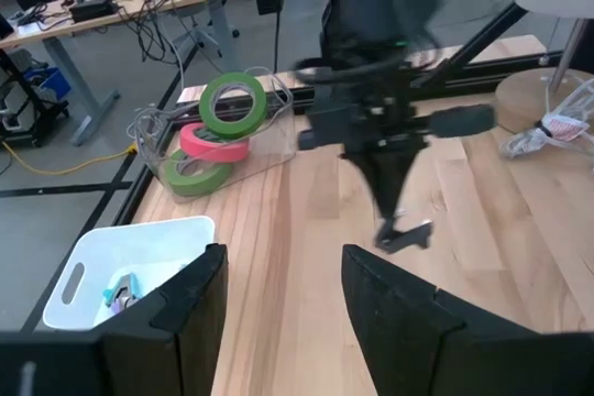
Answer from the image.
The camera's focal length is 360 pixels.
which is nearer, the white bin at <147, 249> or the green tape roll at <235, 130>
Return JSON.
=> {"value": "white bin"}
Before I do anything, I need to know how wide the green tape roll at <235, 130> is. Measure in meters. Return JSON.
=> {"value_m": 0.117}
So how far away from us is the red roll at <204, 146> in this picture? Measure in meters. Return JSON.
=> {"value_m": 0.581}
Work out how far the white bin at <147, 249> is from the red roll at <204, 146>. Measure in meters. Return JSON.
=> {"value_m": 0.190}
